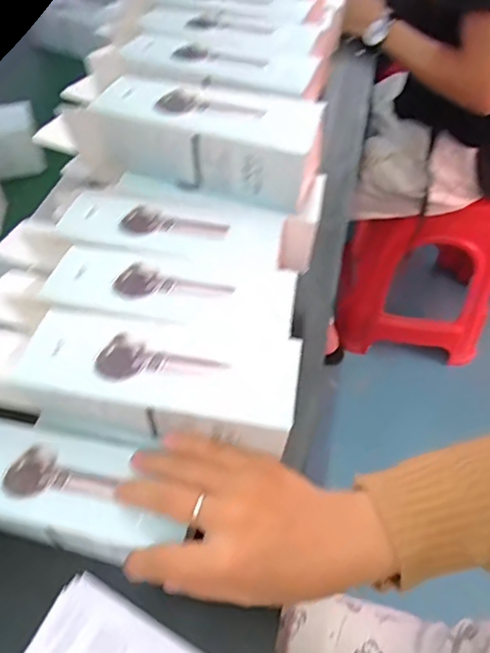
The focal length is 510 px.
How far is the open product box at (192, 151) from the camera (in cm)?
39.6
